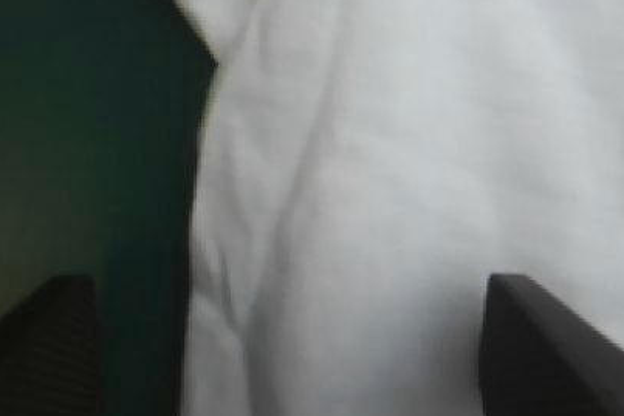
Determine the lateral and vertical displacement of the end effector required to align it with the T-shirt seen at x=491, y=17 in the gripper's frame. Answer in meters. right 0.036, then up 0.041
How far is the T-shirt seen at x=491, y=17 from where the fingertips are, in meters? 0.066
